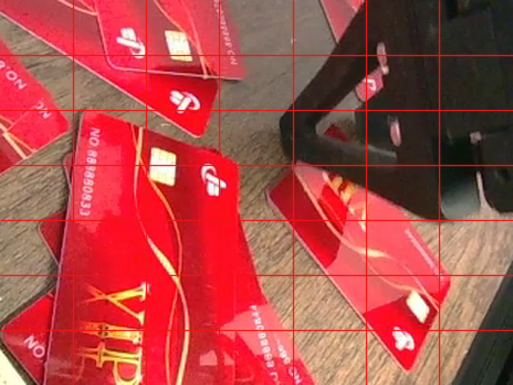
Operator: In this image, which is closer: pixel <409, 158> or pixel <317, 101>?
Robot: Pixel <409, 158>.
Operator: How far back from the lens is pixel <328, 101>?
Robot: 192mm.
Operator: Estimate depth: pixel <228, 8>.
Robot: 226mm.
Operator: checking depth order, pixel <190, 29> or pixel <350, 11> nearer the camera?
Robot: Pixel <190, 29>.
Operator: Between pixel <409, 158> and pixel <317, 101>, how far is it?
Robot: 48mm.
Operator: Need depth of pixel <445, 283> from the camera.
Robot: 249mm.
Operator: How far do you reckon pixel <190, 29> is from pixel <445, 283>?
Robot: 144mm.
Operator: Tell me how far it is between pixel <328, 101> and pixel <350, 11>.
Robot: 99mm.
